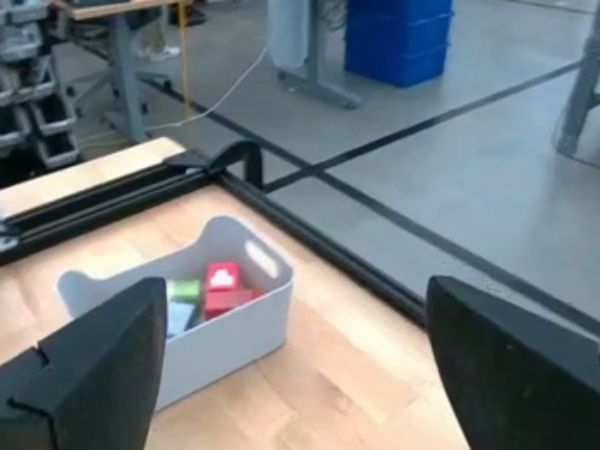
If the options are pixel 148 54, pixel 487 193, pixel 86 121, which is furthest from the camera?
pixel 148 54

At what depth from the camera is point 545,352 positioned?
0.07 metres

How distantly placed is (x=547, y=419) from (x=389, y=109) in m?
3.19

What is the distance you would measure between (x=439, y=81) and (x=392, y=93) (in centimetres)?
38.3

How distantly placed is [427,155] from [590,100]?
2.447ft

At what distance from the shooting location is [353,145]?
2.79 meters

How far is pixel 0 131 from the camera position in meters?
2.07

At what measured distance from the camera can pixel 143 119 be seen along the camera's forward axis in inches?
119.04

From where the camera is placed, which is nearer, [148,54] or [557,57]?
[148,54]

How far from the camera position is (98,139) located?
9.072 ft

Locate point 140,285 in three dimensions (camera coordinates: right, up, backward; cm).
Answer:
(-2.8, -1.1, -9.6)

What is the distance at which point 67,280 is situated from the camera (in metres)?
0.50

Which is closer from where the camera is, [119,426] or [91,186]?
[119,426]

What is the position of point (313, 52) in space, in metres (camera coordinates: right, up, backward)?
(0.074, 1.017, -3.239)

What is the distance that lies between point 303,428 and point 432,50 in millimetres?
3327

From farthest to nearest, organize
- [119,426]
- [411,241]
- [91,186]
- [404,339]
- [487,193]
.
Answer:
[487,193], [411,241], [91,186], [404,339], [119,426]

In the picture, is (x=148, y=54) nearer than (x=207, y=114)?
No

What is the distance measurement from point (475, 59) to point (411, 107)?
39.75 inches

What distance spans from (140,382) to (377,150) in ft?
8.89

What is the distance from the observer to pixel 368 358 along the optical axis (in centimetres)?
53.8

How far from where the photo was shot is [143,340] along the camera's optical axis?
0.09 meters

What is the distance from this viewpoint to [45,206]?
0.71 m

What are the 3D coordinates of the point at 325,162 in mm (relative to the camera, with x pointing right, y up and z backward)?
(114, 298, -2634)
